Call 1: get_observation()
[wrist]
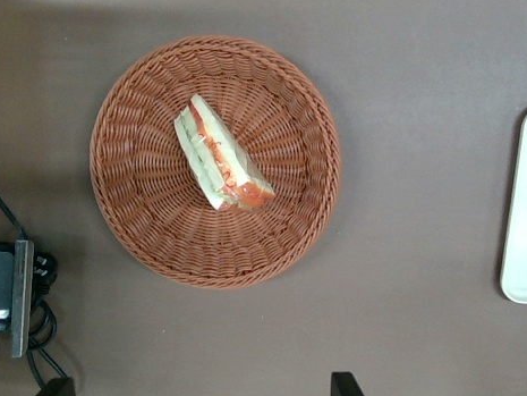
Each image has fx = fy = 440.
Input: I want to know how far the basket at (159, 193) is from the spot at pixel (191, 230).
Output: ~6.3cm
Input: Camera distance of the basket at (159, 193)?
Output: ~56.5cm
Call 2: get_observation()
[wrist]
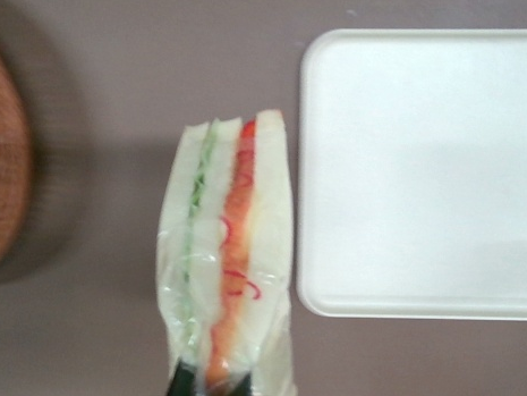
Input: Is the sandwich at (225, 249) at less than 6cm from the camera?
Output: no
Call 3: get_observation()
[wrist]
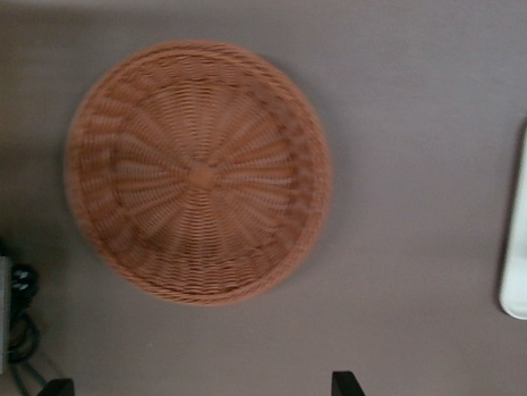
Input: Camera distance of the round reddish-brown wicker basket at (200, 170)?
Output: ~52.6cm
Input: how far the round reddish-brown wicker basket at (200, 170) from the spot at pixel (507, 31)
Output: ~38.1cm
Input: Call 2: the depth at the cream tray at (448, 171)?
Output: ~40.6cm
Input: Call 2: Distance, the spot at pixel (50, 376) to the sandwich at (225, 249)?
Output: ~45.1cm
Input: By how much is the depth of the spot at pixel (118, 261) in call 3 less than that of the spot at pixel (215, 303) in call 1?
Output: 8.9cm
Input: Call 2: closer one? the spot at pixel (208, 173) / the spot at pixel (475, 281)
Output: the spot at pixel (208, 173)
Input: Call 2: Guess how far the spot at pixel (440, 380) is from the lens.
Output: ~45.6cm
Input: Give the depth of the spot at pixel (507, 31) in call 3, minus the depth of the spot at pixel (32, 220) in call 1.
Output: -9.8cm
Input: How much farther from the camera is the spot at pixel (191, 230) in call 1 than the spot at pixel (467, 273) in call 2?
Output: 14.5cm
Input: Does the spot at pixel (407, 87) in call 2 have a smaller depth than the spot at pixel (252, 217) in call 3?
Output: yes
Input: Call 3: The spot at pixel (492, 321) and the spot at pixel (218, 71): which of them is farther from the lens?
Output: the spot at pixel (492, 321)
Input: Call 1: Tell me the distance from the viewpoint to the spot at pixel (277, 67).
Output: ~49.4cm
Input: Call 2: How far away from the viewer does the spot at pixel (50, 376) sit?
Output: ~48.7cm
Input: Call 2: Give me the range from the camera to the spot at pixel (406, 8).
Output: ~38.1cm
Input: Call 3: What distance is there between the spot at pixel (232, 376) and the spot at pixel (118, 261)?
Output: ~23.1cm
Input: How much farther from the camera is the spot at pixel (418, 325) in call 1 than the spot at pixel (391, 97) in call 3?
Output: 8.8cm
